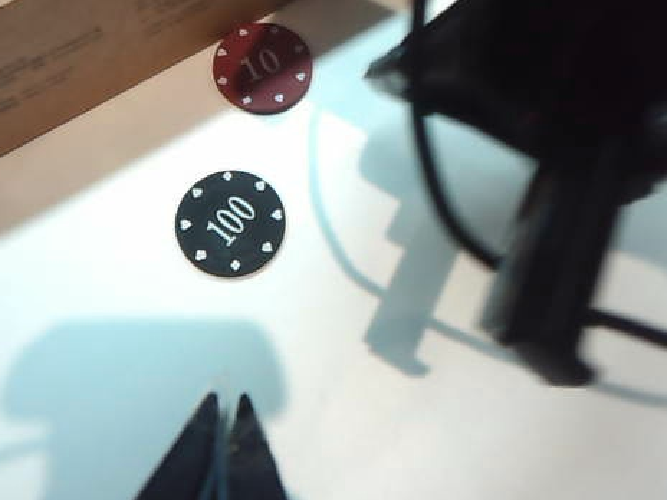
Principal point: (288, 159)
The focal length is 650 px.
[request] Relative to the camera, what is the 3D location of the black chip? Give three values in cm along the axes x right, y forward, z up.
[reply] (-2.0, 22.6, -2.2)
